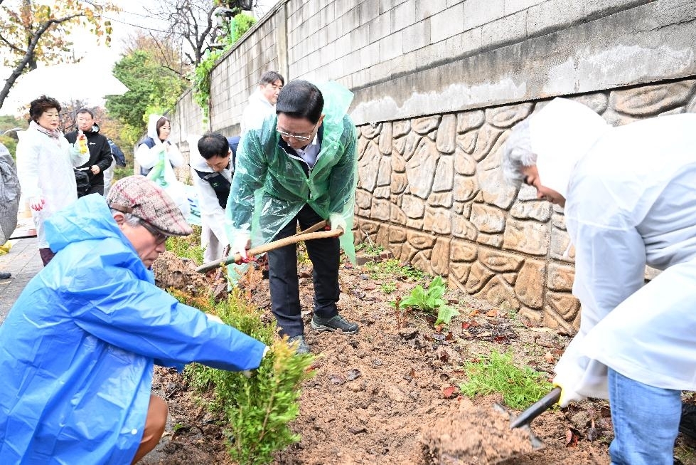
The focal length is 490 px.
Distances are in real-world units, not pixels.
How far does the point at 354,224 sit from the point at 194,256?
2205mm

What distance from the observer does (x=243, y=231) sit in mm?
3504

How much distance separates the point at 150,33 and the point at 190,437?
30.2m

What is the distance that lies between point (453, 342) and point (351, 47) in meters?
4.13

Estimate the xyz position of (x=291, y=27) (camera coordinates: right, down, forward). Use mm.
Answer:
(-937, -3416, 8125)

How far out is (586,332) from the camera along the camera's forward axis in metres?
1.89

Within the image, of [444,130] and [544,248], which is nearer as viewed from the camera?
[544,248]

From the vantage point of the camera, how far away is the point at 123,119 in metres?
26.6

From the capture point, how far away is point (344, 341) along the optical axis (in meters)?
3.76

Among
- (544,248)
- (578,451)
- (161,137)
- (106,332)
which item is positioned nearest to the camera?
(106,332)

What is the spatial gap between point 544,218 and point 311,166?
5.90ft

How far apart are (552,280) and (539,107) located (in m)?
1.29

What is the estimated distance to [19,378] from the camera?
1.77 m

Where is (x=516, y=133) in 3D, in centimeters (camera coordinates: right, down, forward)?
(66, -39, 191)

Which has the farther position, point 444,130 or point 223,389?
point 444,130

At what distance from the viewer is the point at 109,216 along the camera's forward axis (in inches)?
75.1

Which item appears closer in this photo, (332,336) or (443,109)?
(332,336)

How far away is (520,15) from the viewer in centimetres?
369

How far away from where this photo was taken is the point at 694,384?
5.20ft

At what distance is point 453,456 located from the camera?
204 centimetres

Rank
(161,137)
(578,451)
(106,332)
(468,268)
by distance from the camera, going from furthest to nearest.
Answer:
(161,137) > (468,268) > (578,451) > (106,332)

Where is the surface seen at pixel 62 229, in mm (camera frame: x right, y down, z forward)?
(-1086, -11, 1854)

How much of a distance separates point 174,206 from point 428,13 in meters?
3.69
